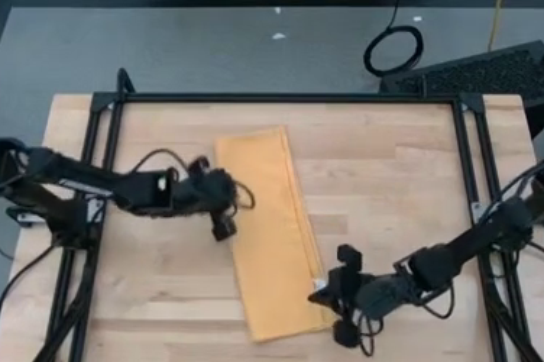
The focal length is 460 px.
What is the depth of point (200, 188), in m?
0.817
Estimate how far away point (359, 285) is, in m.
0.826
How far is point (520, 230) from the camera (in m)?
0.663
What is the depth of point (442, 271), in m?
0.756
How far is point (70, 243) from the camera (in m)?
0.946
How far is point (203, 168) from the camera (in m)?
0.962
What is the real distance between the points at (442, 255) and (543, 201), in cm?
17.5
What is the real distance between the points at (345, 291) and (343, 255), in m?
0.105
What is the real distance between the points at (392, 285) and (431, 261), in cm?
8.8
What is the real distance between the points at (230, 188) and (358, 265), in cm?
29.2
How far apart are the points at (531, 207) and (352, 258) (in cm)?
32.5
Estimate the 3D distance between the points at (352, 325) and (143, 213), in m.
0.424
